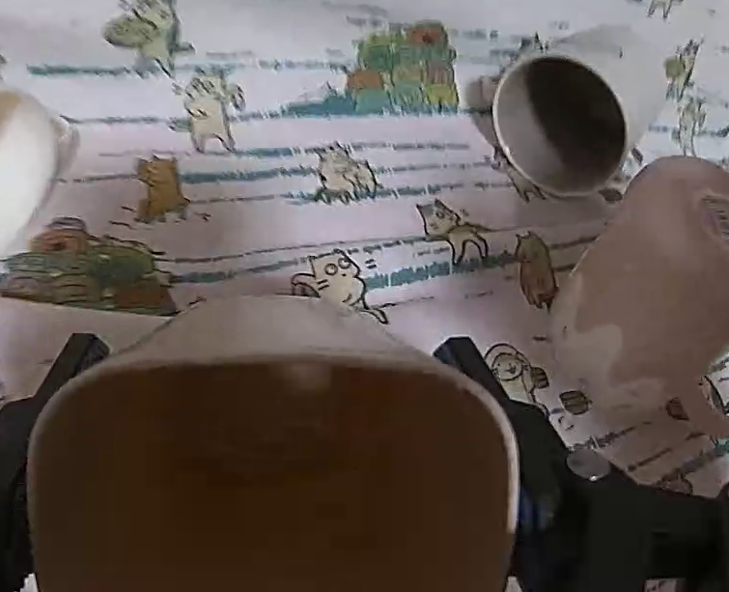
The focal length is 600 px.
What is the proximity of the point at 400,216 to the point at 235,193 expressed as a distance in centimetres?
8.1

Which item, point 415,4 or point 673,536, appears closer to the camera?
point 673,536

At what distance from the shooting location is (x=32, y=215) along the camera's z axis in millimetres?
233

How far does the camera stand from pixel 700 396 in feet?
0.799

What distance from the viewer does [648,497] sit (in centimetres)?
7.7

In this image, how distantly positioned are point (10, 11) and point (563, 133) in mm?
322

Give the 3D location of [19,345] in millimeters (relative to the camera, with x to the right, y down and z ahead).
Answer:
(-124, 22, 191)

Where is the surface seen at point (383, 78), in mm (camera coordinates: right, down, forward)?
(13, -125, 330)

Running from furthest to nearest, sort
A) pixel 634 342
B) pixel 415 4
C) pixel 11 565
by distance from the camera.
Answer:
1. pixel 415 4
2. pixel 634 342
3. pixel 11 565

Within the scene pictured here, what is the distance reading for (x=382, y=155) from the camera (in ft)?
1.027

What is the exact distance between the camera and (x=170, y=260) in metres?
0.243

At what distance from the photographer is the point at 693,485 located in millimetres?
233

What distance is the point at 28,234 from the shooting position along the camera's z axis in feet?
0.753

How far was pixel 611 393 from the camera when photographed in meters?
0.243

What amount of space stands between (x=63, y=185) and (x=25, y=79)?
0.064 m

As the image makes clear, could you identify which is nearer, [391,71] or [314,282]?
[314,282]

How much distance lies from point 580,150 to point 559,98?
35 mm

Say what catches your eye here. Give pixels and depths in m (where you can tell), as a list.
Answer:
- cream cup (269,521)
- pink mug (670,285): 0.198 m
- white cup (569,116): 0.352 m
